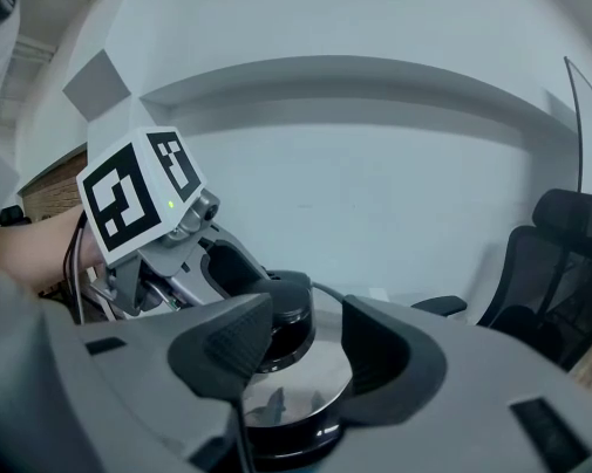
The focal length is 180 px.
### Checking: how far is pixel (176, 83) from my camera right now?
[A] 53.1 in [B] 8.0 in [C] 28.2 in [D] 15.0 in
[D] 15.0 in

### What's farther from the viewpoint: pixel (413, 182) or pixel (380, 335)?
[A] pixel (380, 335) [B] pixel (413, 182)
[B] pixel (413, 182)

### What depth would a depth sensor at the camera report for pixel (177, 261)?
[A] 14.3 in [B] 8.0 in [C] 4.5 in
[C] 4.5 in

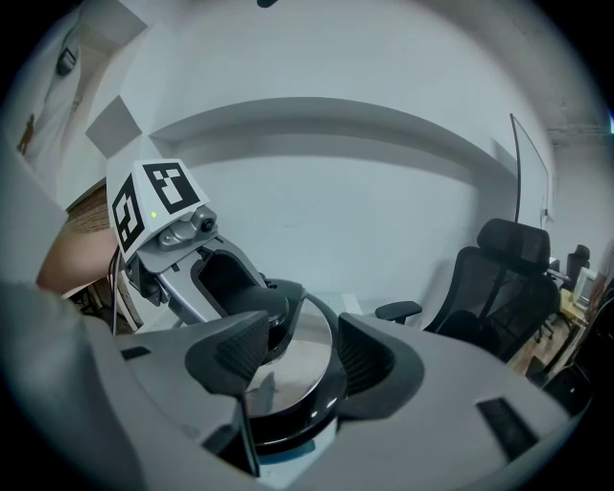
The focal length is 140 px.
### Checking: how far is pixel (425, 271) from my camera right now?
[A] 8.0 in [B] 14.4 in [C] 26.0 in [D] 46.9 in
[C] 26.0 in

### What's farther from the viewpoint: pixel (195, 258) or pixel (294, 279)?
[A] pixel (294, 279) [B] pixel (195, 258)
[A] pixel (294, 279)

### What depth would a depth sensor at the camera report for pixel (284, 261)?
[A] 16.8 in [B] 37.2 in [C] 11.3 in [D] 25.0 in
[D] 25.0 in

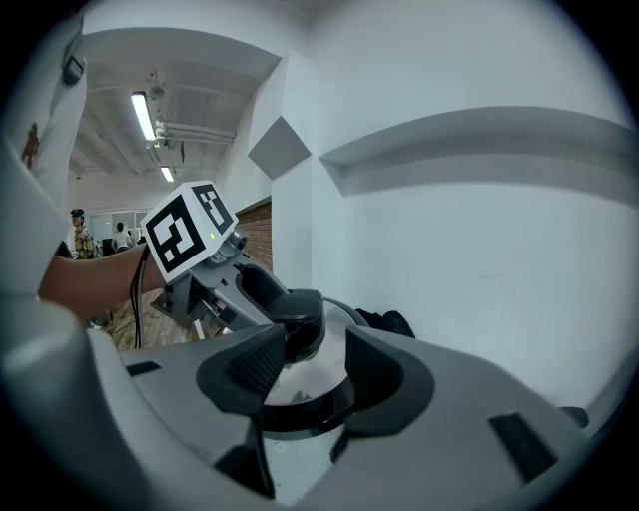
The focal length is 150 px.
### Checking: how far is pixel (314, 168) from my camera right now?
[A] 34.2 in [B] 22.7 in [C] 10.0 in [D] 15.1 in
[B] 22.7 in

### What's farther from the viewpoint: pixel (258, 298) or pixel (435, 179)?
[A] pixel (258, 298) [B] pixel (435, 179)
[B] pixel (435, 179)

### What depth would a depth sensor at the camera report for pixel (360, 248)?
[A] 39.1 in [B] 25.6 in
[B] 25.6 in

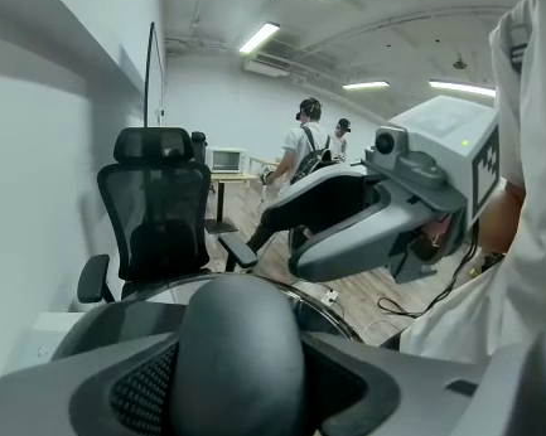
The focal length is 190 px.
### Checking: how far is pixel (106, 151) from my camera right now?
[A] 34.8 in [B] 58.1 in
[A] 34.8 in

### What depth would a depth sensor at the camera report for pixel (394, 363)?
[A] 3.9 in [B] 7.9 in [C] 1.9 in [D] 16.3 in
[C] 1.9 in

